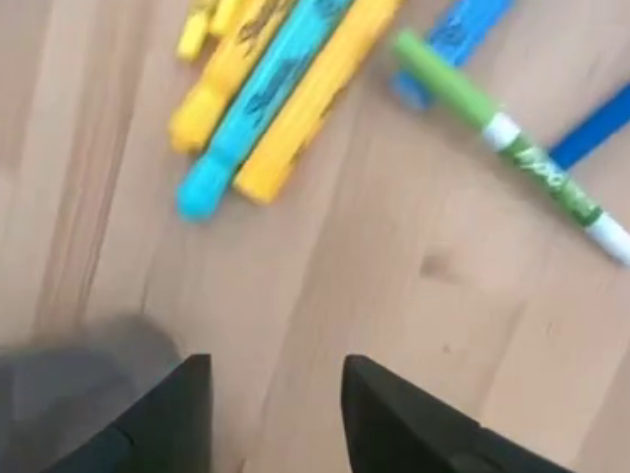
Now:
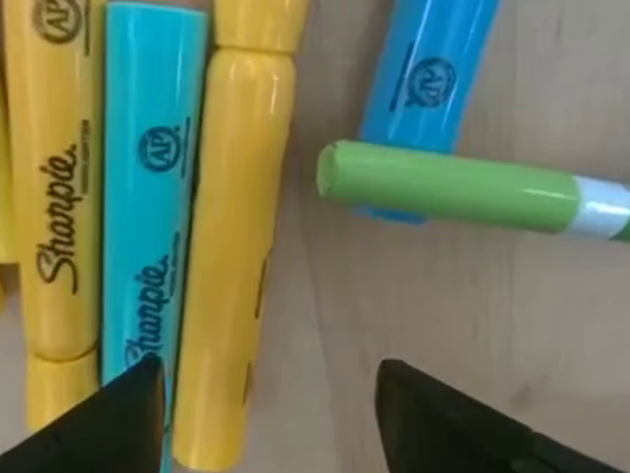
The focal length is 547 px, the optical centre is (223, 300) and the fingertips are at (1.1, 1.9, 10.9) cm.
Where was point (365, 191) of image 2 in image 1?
[408, 57]
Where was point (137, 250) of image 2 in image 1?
[289, 47]
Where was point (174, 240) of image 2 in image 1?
[309, 51]
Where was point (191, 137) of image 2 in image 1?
[343, 9]
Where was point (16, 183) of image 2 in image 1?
out of view
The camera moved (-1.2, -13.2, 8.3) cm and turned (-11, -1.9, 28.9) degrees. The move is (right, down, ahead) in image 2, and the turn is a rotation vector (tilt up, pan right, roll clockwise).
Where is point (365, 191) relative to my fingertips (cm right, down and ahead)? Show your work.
Match in image 1: (408, 57)
Lens distortion: small
With the camera's turn undone = (408, 57) rotated by (11, 1.9, -28.9) degrees = (264, -157)
Disparity in y = -157 - 191 = -348 px
Pixels from centre = -157 - 300 = -457 px
Depth = (focal length * move down - pixels from centre * move ahead) / disparity = (547 * (-13.2) - (-457) * 8.3) / (-348) = (-7220.4 - (-3793.1)) / (-348) = -3427.3 / (-348) = 9.8 cm
Right of the camera = (x - centre x) * depth / focal length = (365 - 223) * 9.8 / 547 = 2.5 cm
Down from the camera = (y - centre y) * depth / focal length = (191 - 300) * 9.8 / 547 = -2.0 cm
Offset = (right, down, depth) - fingertips = (2.5, -2.0, 9.8) - (1.1, 1.9, 10.9) = (1.4, -3.9, -1.1) cm
Would the fingertips close on that exact spot? no
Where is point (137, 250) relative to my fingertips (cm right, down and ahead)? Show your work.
Match in image 1: (289, 47)
Lens distortion: small
With the camera's turn undone = (289, 47) rotated by (11, 1.9, -28.9) degrees = (141, -96)
Disparity in y = -96 - 250 = -346 px
Pixels from centre = -96 - 300 = -396 px
Depth = (focal length * move down - pixels from centre * move ahead) / disparity = (547 * (-13.2) - (-396) * 8.3) / (-346) = (-7220.4 - (-3286.8)) / (-346) = -3933.6 / (-346) = 11.4 cm
Right of the camera = (x - centre x) * depth / focal length = (137 - 223) * 11.4 / 547 = -1.8 cm
Down from the camera = (y - centre y) * depth / focal length = (250 - 300) * 11.4 / 547 = -1.0 cm
Offset = (right, down, depth) - fingertips = (-1.8, -1.0, 11.4) - (1.1, 1.9, 10.9) = (-2.9, -2.9, 0.5) cm
Would the fingertips close on that exact spot? no
